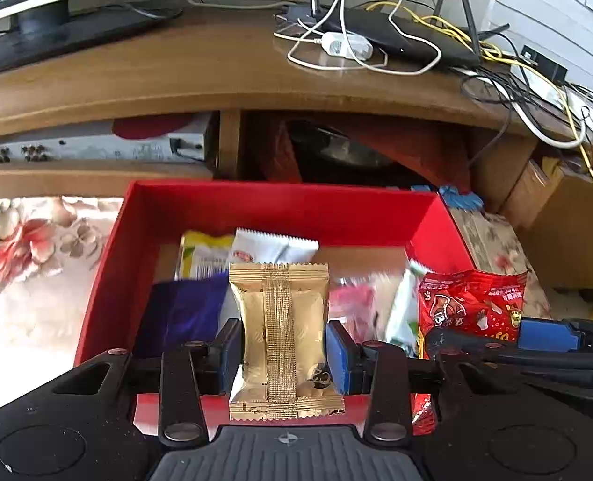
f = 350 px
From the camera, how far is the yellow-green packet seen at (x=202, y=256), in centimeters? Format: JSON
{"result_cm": 30.2}

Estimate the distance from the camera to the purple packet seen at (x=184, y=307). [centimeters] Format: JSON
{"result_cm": 24.3}

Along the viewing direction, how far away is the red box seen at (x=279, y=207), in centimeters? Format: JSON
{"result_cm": 30.9}

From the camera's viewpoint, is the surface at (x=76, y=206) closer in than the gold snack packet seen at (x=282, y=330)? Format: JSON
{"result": false}

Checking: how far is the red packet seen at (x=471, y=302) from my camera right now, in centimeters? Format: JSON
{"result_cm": 16.5}

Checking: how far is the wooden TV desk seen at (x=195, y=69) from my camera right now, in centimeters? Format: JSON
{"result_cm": 30.9}

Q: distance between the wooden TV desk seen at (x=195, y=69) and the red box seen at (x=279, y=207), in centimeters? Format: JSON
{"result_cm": 16.5}

